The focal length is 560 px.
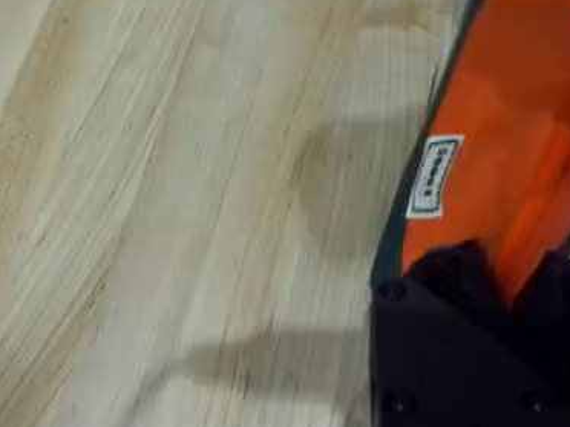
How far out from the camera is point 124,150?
309 millimetres

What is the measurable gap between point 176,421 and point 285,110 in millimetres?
161

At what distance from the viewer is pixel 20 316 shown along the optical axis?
28.9 cm

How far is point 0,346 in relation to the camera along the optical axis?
0.286 metres

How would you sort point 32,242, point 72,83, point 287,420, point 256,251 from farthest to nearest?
1. point 72,83
2. point 32,242
3. point 256,251
4. point 287,420

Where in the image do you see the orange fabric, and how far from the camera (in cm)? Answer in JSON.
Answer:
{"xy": [520, 164], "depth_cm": 17.8}

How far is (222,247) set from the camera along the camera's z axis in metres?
0.281

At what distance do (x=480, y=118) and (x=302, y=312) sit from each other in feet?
0.397

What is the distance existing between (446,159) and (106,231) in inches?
6.95

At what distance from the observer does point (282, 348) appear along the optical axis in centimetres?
26.0

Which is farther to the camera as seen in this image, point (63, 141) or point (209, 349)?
point (63, 141)

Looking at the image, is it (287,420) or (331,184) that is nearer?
(287,420)

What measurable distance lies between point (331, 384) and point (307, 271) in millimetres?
54

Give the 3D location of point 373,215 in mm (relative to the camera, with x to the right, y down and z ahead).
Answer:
(44, 1, 271)

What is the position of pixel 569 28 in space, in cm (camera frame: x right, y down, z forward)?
(10.1, -6.6, 18.8)

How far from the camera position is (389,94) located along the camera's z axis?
0.290 m

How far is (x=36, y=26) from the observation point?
0.346 m

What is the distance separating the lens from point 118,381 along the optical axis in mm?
270
